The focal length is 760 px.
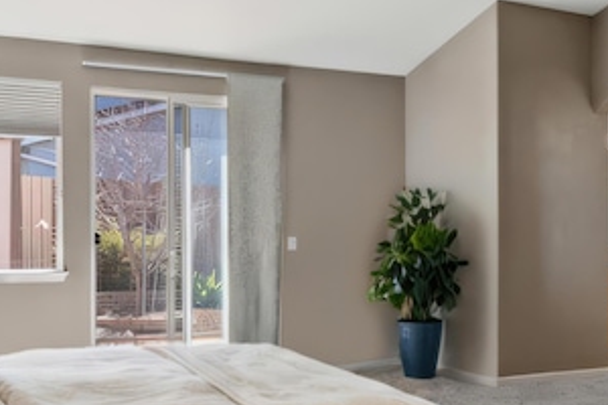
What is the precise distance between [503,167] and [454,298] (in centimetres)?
110

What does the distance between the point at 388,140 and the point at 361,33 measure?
1.10 metres

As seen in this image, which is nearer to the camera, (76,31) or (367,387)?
(367,387)

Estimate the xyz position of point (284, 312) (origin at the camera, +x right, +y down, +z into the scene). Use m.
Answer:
(-0.14, 0.89, 6.10)

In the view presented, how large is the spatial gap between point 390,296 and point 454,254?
62 centimetres

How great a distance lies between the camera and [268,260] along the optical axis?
239 inches

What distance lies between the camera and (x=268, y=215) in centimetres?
610

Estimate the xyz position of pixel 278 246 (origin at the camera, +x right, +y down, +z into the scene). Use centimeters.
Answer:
(-19, 35, 610)

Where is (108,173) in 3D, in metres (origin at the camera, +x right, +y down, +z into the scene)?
(-1.45, -0.22, 5.88)

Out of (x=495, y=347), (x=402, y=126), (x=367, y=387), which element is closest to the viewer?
(x=367, y=387)

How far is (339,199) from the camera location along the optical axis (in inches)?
249

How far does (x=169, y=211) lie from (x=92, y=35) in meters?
1.41

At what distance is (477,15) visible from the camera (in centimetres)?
571

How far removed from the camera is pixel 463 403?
16.2 feet

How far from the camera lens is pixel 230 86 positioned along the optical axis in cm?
608

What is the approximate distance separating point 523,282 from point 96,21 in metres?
3.57

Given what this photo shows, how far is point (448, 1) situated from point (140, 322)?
335 centimetres

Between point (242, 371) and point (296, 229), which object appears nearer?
point (242, 371)

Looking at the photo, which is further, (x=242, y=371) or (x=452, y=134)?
(x=452, y=134)

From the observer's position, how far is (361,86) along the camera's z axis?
6.50 metres

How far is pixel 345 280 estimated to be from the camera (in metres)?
6.30

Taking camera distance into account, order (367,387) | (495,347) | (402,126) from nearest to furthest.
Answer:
(367,387), (495,347), (402,126)

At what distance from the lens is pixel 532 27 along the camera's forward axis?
18.5 ft
